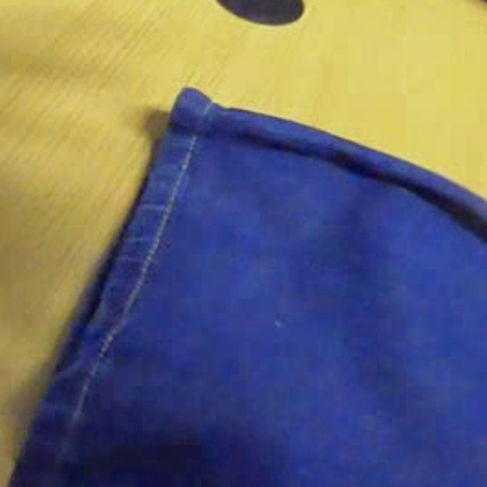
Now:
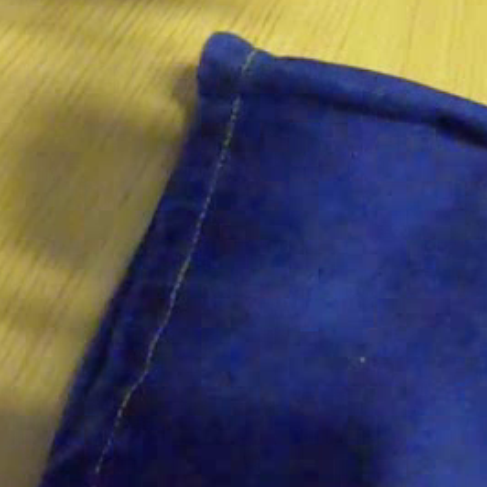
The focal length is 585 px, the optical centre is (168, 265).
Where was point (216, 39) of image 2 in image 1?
[185, 91]
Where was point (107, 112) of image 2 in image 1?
[89, 140]
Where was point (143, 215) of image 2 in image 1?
[114, 216]
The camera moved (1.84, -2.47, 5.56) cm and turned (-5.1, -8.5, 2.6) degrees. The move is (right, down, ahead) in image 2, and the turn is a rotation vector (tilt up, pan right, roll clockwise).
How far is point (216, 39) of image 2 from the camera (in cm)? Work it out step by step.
In image 1: (185, 91)
Lens distortion: too large to triangulate
Estimated depth ~ 17.6 cm
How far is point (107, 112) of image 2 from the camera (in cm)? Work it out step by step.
In image 1: (89, 140)
Lens distortion: too large to triangulate
Estimated depth ~ 17.9 cm
